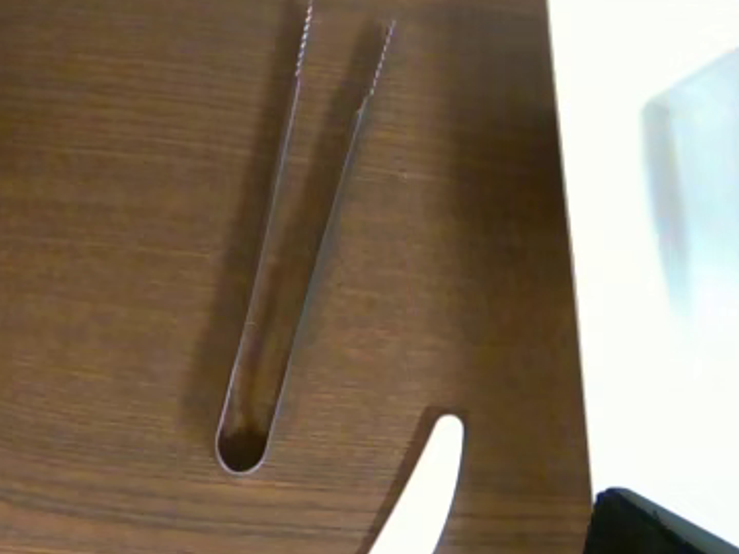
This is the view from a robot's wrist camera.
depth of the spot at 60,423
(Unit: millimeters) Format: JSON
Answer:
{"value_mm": 266}
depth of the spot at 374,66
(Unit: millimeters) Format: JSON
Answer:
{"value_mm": 340}
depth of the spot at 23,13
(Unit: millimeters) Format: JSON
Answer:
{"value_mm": 317}
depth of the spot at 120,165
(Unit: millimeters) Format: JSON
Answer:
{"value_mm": 303}
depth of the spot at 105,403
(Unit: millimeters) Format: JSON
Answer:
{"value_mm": 272}
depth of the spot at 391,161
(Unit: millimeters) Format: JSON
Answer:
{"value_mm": 326}
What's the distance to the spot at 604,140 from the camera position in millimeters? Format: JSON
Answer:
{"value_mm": 290}
